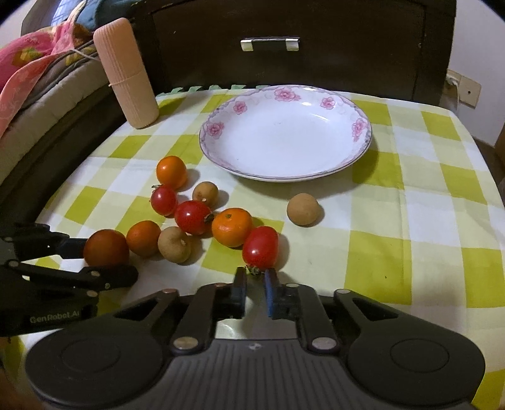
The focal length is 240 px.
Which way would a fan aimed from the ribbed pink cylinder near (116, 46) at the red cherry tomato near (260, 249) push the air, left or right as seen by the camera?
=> right
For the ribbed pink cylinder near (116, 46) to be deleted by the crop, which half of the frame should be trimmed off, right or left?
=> left
